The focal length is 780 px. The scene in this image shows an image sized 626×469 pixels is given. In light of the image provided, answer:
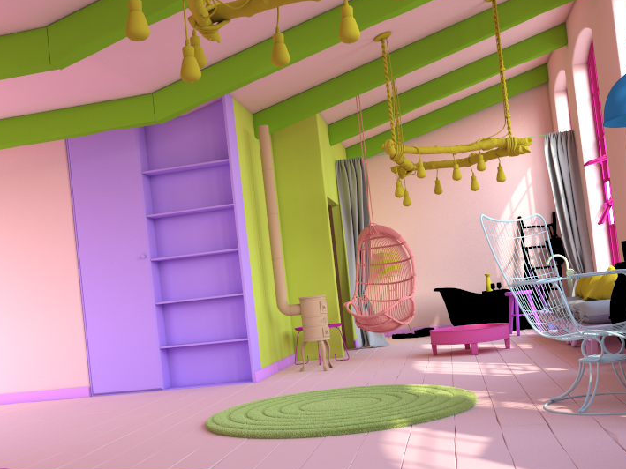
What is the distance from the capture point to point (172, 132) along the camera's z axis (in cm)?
854

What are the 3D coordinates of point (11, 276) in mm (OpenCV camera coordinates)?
(-3343, 463, 8520)

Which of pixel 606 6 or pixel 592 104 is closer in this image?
pixel 606 6

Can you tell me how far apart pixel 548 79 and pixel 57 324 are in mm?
8626

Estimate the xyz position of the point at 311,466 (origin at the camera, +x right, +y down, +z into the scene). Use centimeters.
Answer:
(-1, 115, 381)

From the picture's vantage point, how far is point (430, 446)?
404 cm

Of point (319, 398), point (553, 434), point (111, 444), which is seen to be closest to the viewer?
point (553, 434)

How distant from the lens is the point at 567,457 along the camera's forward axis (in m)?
3.53

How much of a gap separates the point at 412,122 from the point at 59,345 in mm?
7186

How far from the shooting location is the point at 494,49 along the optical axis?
10.9 metres

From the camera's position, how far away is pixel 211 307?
836cm

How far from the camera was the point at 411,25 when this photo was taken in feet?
28.0

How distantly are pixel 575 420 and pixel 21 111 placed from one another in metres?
5.81

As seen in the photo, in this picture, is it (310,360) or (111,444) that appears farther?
(310,360)

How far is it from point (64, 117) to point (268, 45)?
2138 mm

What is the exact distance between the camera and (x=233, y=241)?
835cm

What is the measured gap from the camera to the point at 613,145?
881cm

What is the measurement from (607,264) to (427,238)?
3.30m

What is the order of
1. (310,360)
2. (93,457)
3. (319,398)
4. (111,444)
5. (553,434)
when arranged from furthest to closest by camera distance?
(310,360) → (319,398) → (111,444) → (93,457) → (553,434)

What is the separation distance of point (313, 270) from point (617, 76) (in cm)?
420

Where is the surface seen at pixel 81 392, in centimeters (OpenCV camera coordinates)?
(-250, 171, 828)

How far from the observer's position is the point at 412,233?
43.4 ft

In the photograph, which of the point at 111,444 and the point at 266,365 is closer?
the point at 111,444
